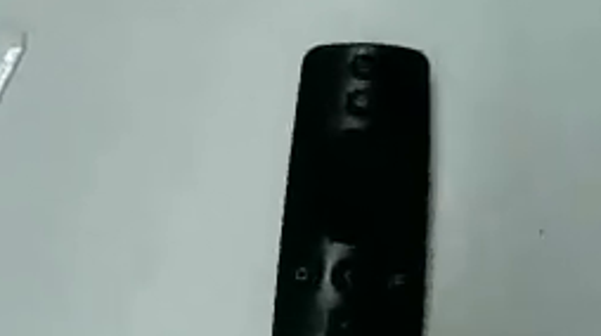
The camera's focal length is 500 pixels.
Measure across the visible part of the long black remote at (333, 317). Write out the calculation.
True span ≈ 3.4 cm
Edges: (274, 311), (422, 328)
Span in the image = √((422 - 274)² + (328 - 311)²) = 149 px
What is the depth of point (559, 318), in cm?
13.3
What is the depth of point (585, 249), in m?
0.138
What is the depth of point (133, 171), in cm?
14.9
